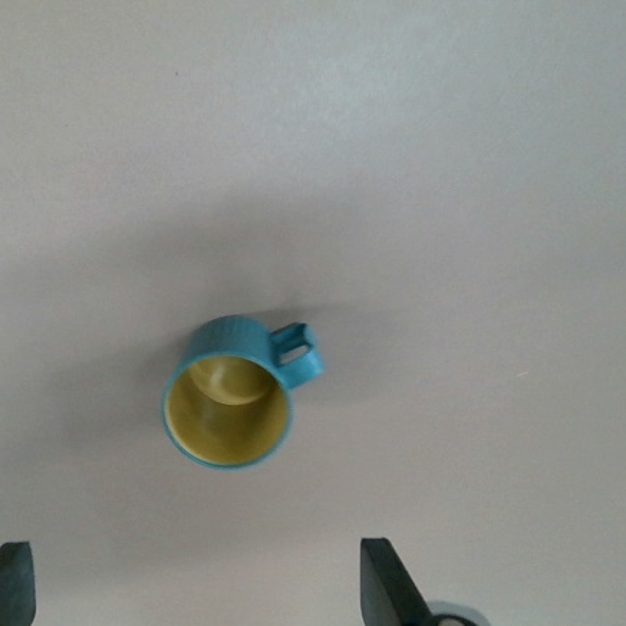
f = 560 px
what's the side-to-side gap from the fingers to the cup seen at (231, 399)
Estimate: 0.4 inches right.

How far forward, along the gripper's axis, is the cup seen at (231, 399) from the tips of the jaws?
11.3 inches from the fingertips.

